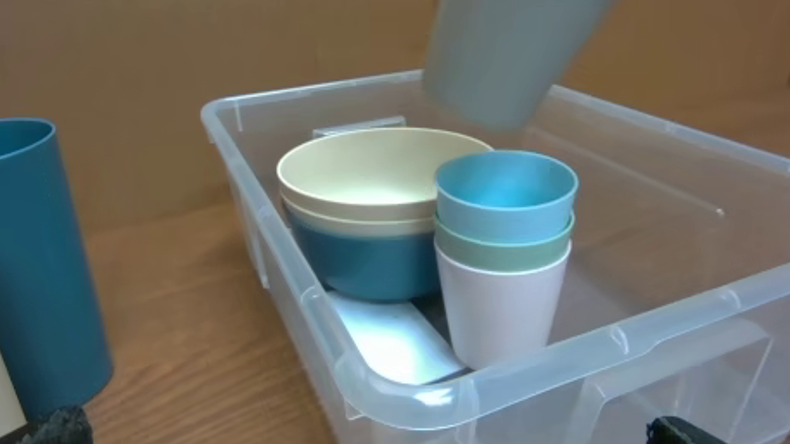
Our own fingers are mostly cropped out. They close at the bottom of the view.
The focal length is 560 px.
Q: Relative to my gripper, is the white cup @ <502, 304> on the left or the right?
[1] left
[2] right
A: 2
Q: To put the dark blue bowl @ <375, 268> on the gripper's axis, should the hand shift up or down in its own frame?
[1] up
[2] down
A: 2
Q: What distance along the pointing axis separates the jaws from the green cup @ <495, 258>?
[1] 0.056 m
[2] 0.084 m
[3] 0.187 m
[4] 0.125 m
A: 3
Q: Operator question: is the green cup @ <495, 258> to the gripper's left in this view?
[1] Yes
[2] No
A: 2
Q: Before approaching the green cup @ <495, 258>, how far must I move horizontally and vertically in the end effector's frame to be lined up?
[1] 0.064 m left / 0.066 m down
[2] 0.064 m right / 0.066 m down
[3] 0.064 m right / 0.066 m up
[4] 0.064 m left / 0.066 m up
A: 2
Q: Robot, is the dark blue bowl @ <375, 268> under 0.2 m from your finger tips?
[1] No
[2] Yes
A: 1
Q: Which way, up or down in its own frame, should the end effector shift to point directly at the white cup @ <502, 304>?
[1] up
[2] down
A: 2
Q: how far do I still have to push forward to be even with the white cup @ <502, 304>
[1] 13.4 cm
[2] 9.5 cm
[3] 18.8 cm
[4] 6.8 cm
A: 3
